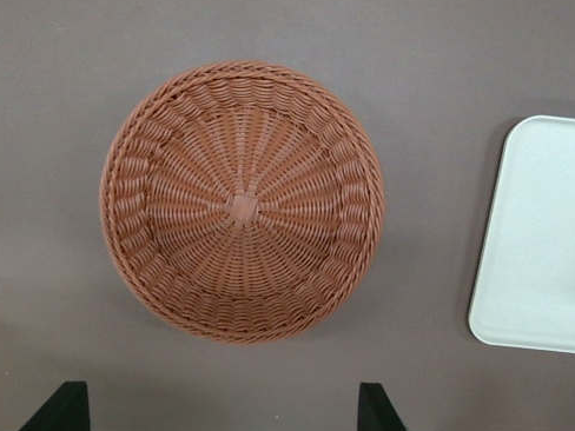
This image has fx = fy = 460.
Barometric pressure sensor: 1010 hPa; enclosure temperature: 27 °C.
How far off is point (506, 93) from the tray @ (560, 237) (metres)? Return JSON. Answer: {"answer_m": 0.177}
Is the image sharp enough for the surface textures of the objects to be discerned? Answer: Yes, the image is sufficiently sharp for surface textures to be discerned clearly.
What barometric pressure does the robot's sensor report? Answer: 1010 hPa
What's the distance to point (451, 425) from the camera position (metres)? Return JSON. Answer: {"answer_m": 0.578}
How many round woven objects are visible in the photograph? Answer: There is one round woven object visible.
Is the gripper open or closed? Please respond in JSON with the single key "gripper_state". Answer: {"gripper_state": "open"}
Depth reading at the tray @ (560, 237) (metres)? Return JSON. Answer: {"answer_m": 0.540}
